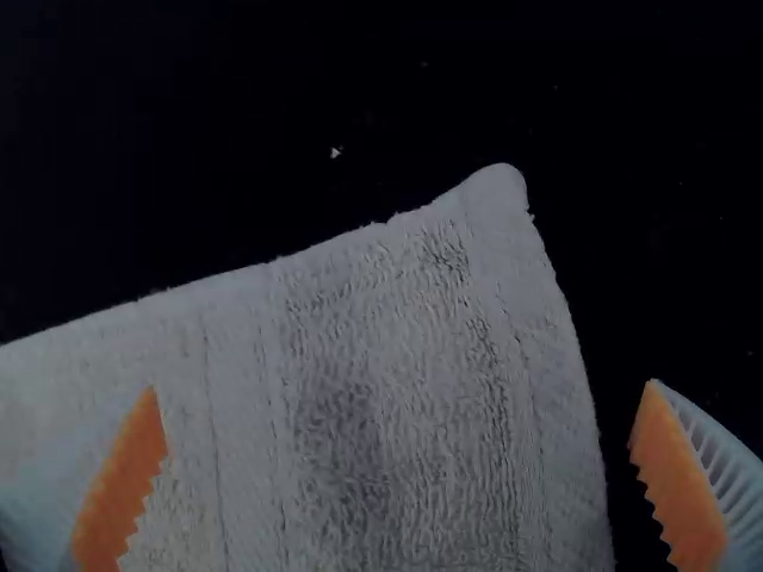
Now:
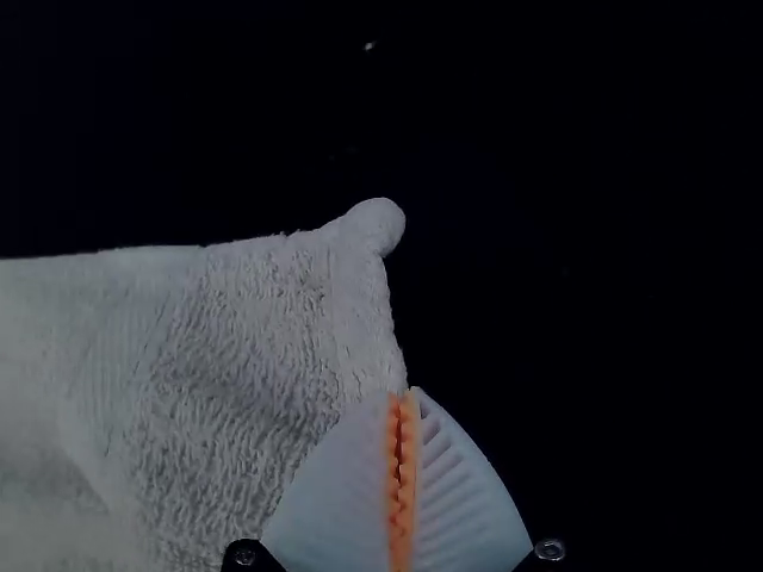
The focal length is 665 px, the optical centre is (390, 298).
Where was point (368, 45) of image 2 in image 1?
[336, 146]
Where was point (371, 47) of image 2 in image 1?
[339, 147]
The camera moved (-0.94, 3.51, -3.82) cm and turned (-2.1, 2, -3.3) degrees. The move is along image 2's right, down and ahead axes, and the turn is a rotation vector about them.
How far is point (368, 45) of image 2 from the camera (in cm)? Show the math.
Match in image 1: (336, 146)
Lens distortion: too large to triangulate
Depth by eye ≈ 19.1 cm
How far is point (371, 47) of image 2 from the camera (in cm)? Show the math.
Match in image 1: (339, 147)
Lens distortion: too large to triangulate
Depth by eye ≈ 19.1 cm
